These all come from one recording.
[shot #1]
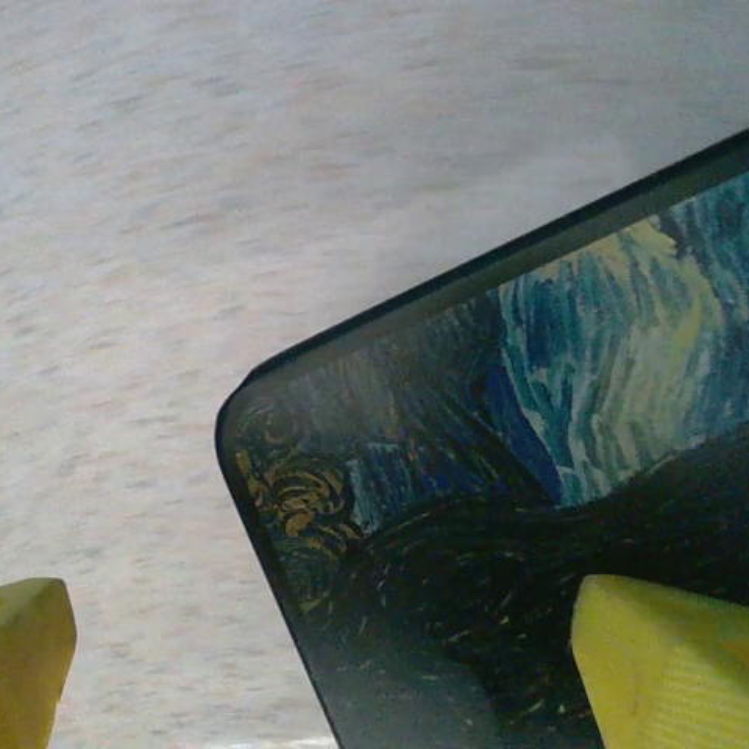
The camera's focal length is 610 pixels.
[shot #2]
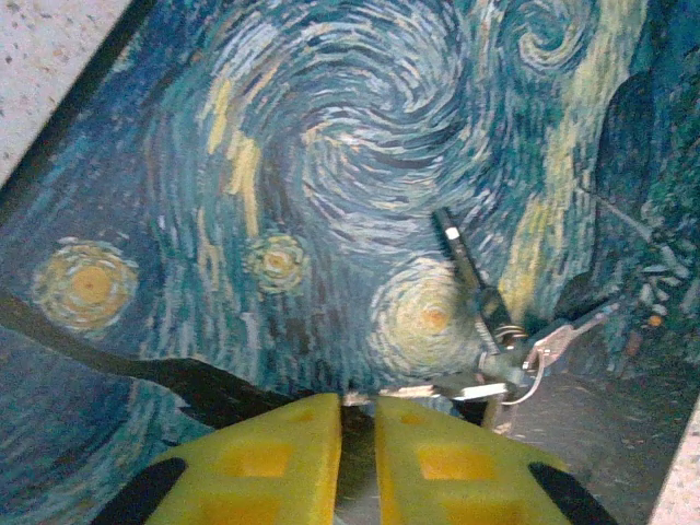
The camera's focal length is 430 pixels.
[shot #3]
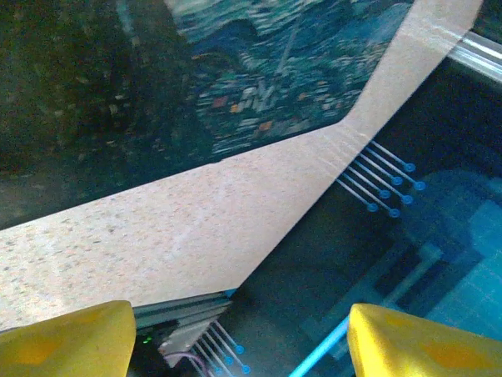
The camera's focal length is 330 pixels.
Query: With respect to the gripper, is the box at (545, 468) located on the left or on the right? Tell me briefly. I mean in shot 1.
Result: Should be right.
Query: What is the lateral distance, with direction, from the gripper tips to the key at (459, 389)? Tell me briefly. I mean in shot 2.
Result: 2.5 cm right, approximately.
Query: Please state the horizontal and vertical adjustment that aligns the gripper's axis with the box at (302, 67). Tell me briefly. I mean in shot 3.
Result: Correction is 2.7 cm right and 6.0 cm up.
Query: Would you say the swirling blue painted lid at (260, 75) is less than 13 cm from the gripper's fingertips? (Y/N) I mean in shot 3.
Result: Y
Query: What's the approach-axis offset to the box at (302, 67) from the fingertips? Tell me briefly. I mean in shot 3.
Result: I'd say 8.5 cm.
